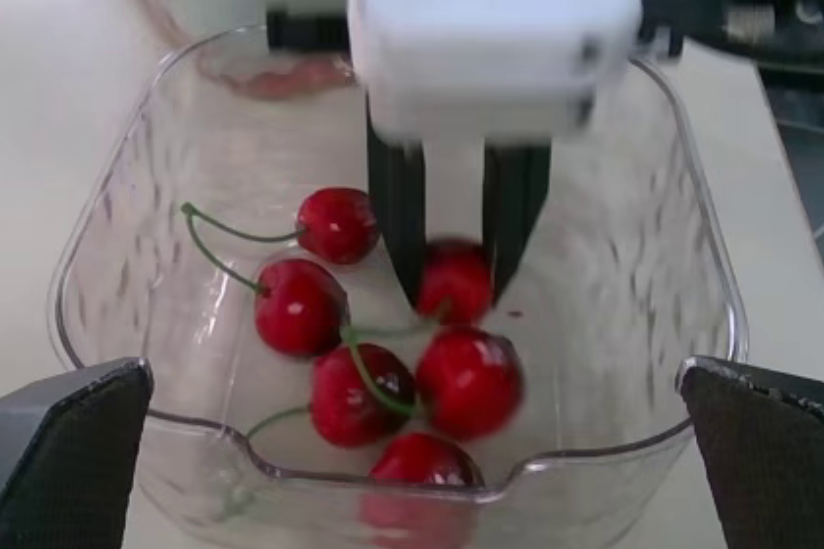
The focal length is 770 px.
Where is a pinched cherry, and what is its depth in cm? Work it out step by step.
Position in the image: (469, 379)
Edge pixels: (453, 328), (486, 433)
Size in the image = sqrt((486 - 453)^2 + (433 - 328)^2) = 110 px
Real size: about 3.0 cm
Depth = focal length * real size / size in the image = 770 * 3.0 / 110 = 21.0 cm
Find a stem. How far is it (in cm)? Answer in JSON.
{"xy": [191, 212], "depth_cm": 27.1}
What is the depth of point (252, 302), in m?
0.257
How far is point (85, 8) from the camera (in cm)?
38.7
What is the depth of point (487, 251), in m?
0.227
